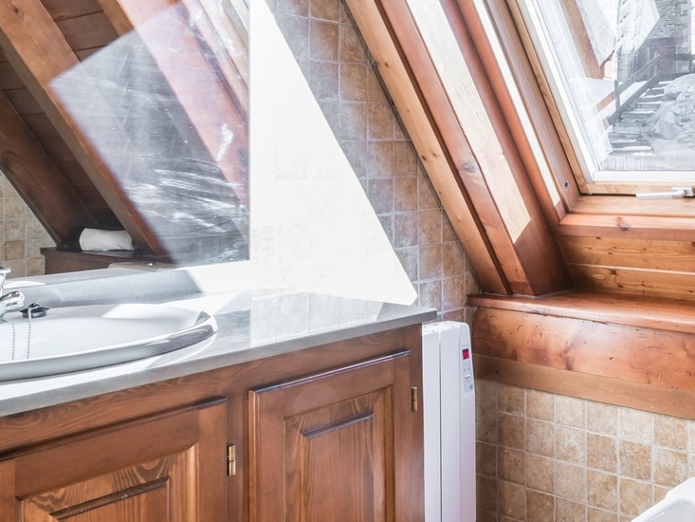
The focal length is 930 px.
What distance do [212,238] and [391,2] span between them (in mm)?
748

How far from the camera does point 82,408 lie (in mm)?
1425

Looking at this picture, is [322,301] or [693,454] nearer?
[322,301]

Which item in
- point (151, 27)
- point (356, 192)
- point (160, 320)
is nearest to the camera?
point (160, 320)

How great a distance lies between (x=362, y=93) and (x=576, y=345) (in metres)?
0.94

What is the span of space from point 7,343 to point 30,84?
558mm

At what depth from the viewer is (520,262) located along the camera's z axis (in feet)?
8.92

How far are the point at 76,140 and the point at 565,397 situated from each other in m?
1.52

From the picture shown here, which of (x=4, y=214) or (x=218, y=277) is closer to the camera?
(x=4, y=214)

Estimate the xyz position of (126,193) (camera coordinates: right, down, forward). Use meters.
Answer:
(-0.47, -0.16, 2.14)

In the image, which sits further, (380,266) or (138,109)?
(380,266)

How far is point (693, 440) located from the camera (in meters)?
2.43

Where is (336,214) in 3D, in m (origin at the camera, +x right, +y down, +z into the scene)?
(-0.02, -0.13, 2.53)

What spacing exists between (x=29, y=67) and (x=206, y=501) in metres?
0.96

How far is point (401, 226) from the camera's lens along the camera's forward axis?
2699 mm

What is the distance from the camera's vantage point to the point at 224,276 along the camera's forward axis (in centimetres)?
232

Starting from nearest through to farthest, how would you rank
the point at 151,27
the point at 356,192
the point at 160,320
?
the point at 160,320 → the point at 151,27 → the point at 356,192

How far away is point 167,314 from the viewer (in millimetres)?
1814

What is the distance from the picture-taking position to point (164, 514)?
154cm

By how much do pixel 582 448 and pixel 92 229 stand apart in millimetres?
1486

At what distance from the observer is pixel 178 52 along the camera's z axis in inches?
86.7

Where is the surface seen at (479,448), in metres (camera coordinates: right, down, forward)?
(0.42, 0.58, 2.98)

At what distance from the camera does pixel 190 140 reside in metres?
2.25
